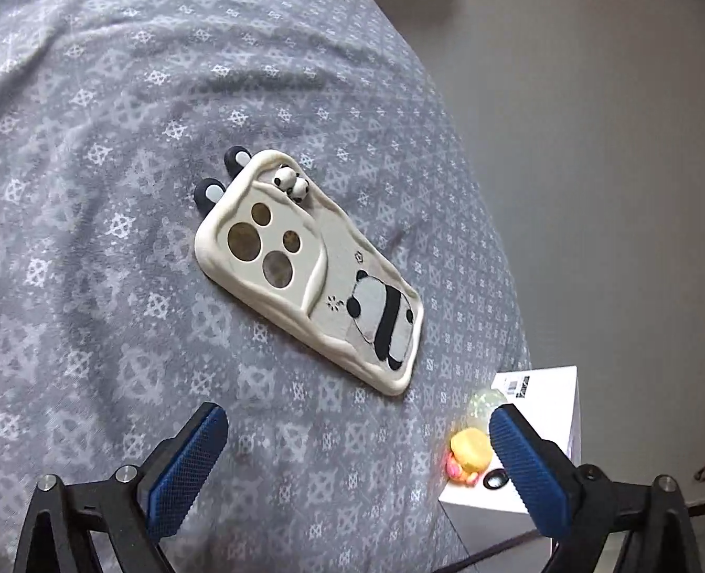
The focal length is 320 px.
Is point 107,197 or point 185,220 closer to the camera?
point 107,197

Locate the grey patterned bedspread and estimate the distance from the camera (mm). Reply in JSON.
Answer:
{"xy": [99, 331], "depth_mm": 101}

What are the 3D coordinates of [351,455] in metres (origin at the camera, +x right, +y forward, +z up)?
(-0.001, 0.194, -0.112)

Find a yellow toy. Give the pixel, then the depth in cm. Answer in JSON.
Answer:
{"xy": [469, 449], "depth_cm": 25.8}

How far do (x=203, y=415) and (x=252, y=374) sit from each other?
5.9 cm

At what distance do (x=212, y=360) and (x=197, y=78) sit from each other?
0.165 meters

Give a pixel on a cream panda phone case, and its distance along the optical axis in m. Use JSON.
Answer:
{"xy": [309, 279], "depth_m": 0.182}

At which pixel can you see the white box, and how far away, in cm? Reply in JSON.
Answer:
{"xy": [552, 407], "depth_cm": 26.6}

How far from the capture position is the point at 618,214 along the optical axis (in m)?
0.509

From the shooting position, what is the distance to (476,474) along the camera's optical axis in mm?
244

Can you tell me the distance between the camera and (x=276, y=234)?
0.556 feet

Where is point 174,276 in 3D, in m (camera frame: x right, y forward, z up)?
(-0.082, 0.133, 0.006)

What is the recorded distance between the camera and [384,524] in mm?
202

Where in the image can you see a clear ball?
(482,405)

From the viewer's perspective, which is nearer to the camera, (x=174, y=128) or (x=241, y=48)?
(x=174, y=128)

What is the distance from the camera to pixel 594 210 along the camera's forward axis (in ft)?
1.793

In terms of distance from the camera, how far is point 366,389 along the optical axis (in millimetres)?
218

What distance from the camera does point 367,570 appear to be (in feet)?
0.587

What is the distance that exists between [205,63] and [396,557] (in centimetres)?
40.3

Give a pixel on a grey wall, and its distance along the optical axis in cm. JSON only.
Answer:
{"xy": [623, 200], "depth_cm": 49.7}

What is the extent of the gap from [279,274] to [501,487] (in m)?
0.253

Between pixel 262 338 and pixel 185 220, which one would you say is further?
pixel 262 338

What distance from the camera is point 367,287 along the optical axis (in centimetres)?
22.2
